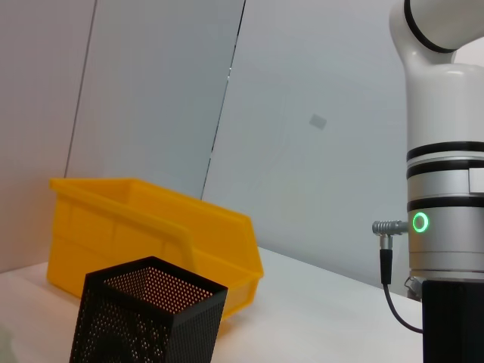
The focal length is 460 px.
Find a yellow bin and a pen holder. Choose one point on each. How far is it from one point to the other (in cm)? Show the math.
Yellow bin: pixel (152, 235), depth ≈ 45.1 cm
Pen holder: pixel (144, 317), depth ≈ 28.5 cm
Gap across the image ≈ 4.1 cm
Depth gap = 45.1 - 28.5 = 16.6 cm
Distance = sqrt(gap across the image^2 + depth gap^2) = sqrt(4.1^2 + 16.6^2) = 17.1 cm
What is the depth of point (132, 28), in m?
0.62
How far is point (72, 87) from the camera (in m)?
0.55
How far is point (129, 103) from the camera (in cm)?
66.0
